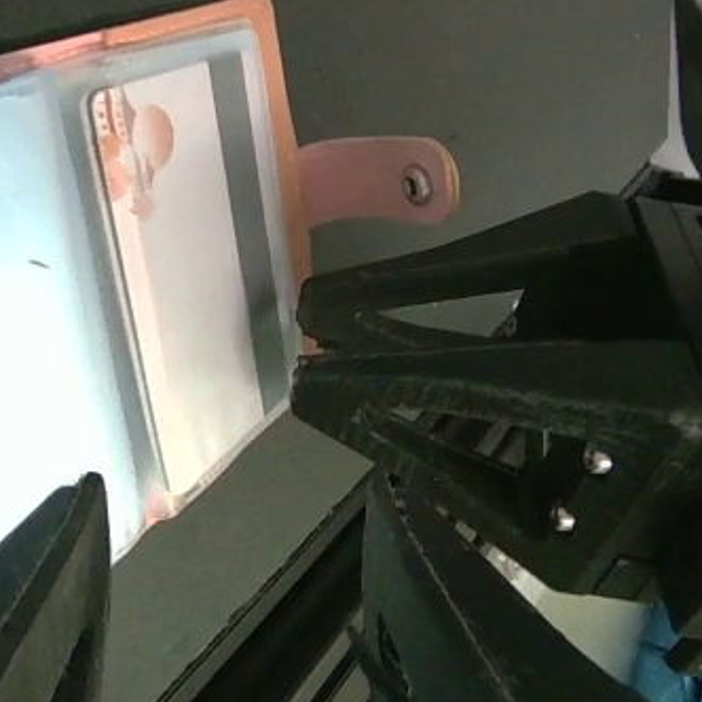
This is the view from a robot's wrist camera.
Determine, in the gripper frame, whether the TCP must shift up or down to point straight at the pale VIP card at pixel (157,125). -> The gripper should go up.
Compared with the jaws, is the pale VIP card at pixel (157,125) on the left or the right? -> left
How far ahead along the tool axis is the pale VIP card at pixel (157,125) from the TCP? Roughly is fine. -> It's 9 centimetres.
